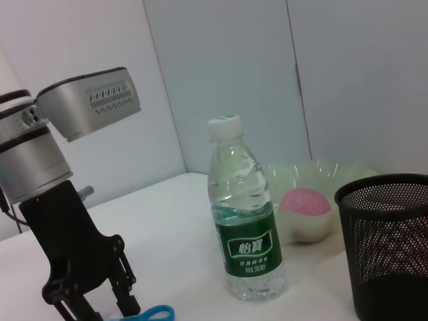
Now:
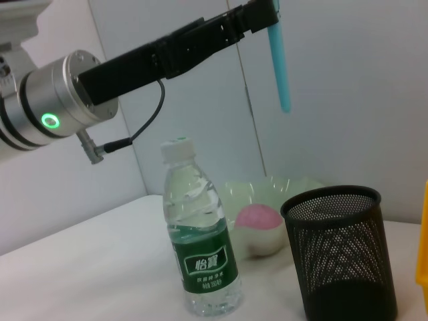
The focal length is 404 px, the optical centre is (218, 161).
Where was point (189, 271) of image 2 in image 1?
[232, 253]
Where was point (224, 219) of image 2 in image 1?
[270, 202]
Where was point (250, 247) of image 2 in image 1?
[295, 233]
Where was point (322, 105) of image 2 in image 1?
[380, 85]
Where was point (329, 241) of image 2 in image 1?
[388, 237]
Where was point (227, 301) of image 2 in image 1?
[269, 287]
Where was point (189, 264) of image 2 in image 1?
[232, 247]
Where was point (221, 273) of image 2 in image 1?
[265, 259]
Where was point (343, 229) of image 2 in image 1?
[404, 224]
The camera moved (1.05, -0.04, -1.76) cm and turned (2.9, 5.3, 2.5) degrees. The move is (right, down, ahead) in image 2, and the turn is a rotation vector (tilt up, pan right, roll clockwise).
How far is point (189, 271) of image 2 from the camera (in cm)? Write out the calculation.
Same point in image 1: (232, 253)
Lens distortion: small
With the camera's turn undone = (232, 253) rotated by (-2.9, -5.3, -2.5) degrees = (199, 275)
Shift in x = 199 − 189 = 10 px
Pixels from centre = 199 − 218 = -19 px
Depth = (focal length × move right − pixels from centre × move ahead) / shift = (404 × 1.05 − (-19) × (-1.76)) / 10 = (424.2 − 33.44) / 10 = 390.76 / 10 = 39.1 cm
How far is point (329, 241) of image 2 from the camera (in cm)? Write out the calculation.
Same point in image 1: (388, 237)
Lens distortion: small
With the camera's turn undone = (388, 237) rotated by (-2.9, -5.3, -2.5) degrees = (350, 249)
Shift in x = 350 − 329 = 21 px
Pixels from centre = 350 − 218 = 132 px
Depth = (focal length × move right − pixels from centre × move ahead) / shift = (404 × 1.05 − 132 × (-1.76)) / 21 = (424.2 − (-232.32)) / 21 = 656.52 / 21 = 31.3 cm
